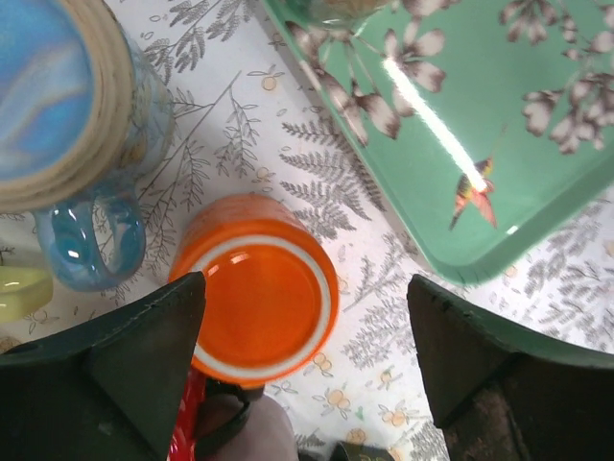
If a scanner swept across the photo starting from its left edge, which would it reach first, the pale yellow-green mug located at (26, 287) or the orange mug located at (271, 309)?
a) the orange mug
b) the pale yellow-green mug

b) the pale yellow-green mug

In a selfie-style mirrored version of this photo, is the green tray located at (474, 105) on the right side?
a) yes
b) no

b) no

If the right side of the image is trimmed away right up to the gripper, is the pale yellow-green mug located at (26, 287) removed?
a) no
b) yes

a) no

